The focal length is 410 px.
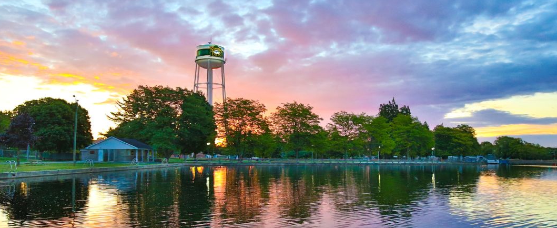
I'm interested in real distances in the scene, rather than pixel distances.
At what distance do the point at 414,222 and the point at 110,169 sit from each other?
1492 inches

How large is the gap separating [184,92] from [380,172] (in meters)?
39.3

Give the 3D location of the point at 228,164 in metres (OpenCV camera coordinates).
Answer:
(-9.09, 9.01, 73.77)

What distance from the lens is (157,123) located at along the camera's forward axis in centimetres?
6793

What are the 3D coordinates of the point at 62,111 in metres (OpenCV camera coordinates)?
(-34.77, -0.40, 65.79)

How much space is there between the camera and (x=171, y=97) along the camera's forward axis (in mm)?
72046

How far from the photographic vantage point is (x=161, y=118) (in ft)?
225

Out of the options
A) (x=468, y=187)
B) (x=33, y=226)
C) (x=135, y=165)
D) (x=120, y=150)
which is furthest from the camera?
(x=120, y=150)

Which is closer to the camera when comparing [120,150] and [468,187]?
[468,187]

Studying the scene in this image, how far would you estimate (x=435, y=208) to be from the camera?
18.6 metres

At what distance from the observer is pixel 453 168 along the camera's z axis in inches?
2678

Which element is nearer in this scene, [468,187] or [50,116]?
[468,187]

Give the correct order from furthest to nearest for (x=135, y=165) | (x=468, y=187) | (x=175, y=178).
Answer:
1. (x=135, y=165)
2. (x=175, y=178)
3. (x=468, y=187)

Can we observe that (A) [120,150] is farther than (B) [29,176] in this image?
Yes

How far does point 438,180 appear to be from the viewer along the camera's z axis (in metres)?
38.0

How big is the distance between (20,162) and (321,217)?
42343 mm

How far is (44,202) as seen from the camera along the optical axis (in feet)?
60.9

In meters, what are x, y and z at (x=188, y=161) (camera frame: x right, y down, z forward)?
(-16.74, 8.83, 76.20)

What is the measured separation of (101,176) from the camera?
37715 mm

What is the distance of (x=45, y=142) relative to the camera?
6272 cm

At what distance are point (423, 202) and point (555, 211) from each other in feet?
18.0

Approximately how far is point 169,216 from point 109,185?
14811 mm

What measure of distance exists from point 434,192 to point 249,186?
12.4 metres
